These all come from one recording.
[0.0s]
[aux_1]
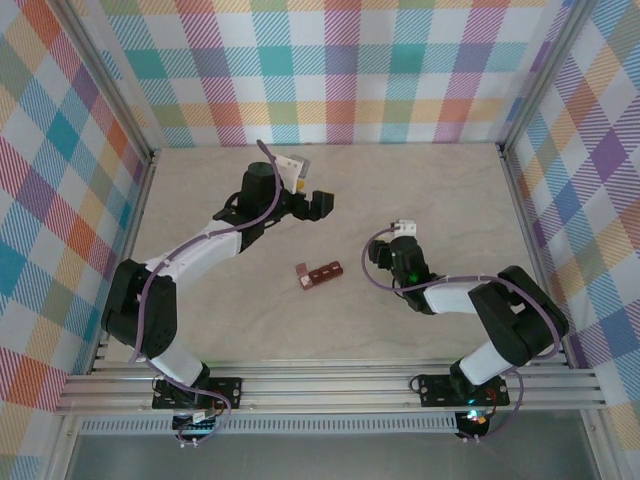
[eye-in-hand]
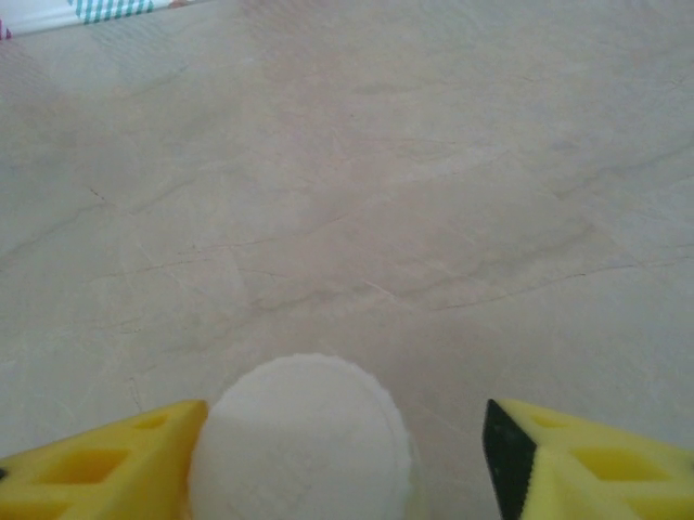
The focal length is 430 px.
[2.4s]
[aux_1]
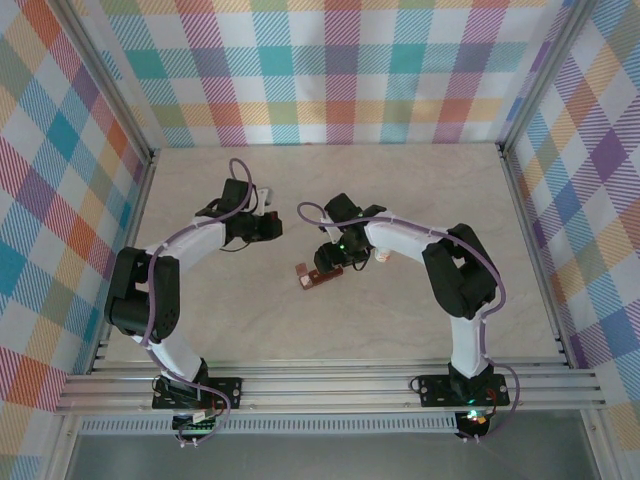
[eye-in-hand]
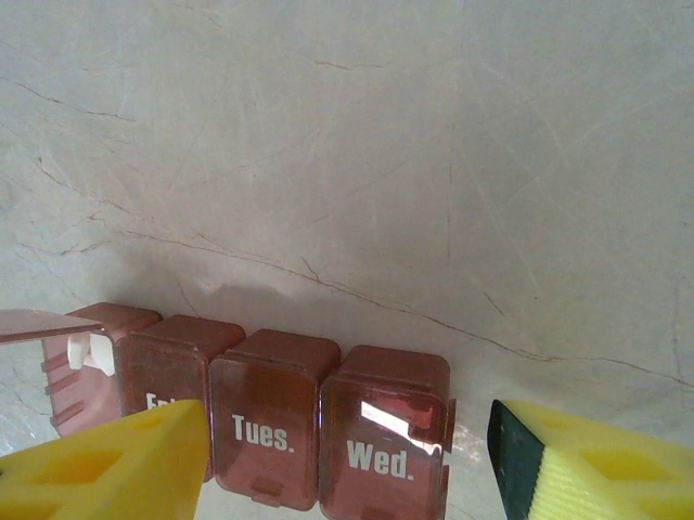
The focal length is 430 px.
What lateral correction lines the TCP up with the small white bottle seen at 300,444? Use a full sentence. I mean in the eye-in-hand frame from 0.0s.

The lateral shift required before the jaws line up with the small white bottle seen at 300,444 is 0.9cm left.

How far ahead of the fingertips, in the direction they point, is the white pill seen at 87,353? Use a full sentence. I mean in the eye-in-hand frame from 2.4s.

In the gripper's forward direction, the gap from the tips to the white pill seen at 87,353 measures 2.7cm.

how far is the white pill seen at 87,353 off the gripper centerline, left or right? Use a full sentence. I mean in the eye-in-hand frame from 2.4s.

Seen from the wrist camera, the white pill seen at 87,353 is offset from the fingertips by 7.3cm left.

